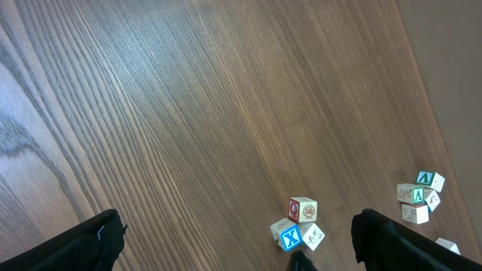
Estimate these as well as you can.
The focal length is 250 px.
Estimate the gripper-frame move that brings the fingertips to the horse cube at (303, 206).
right by 9.0 centimeters, down by 17.3 centimeters, forward by 19.9 centimeters
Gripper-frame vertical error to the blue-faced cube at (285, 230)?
down by 19.6 centimeters
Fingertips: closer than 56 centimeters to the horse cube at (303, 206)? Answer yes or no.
yes
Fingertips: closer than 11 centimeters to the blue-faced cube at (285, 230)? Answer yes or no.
no
